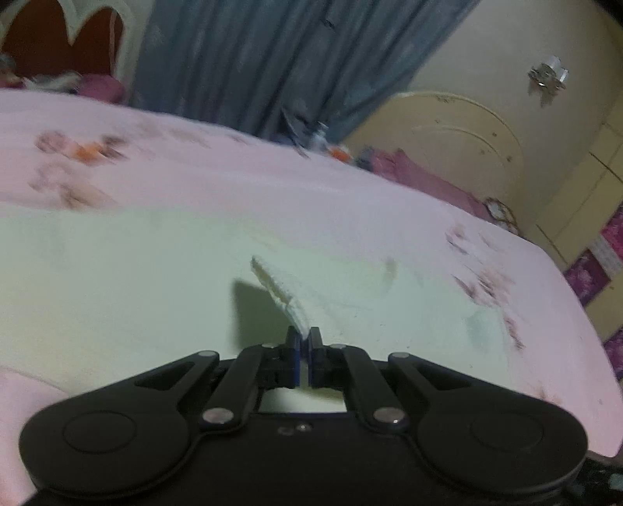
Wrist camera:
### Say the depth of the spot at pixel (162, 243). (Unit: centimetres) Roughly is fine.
21

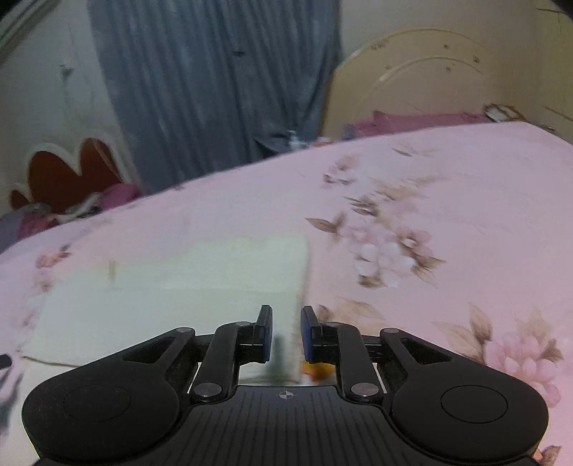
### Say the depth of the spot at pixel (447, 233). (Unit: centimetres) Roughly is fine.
26

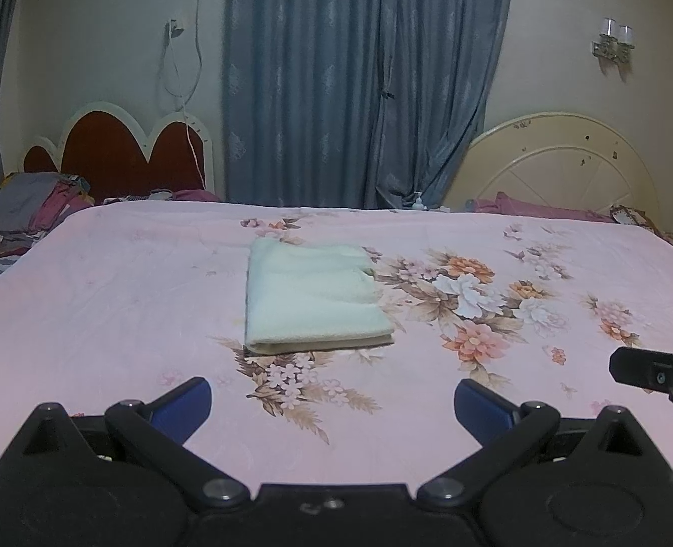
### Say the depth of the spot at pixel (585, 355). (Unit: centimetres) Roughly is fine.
44

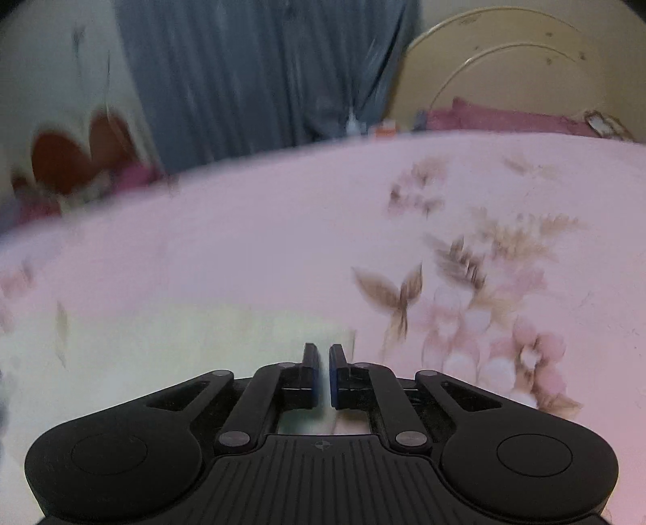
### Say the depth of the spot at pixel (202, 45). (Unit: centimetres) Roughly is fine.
94

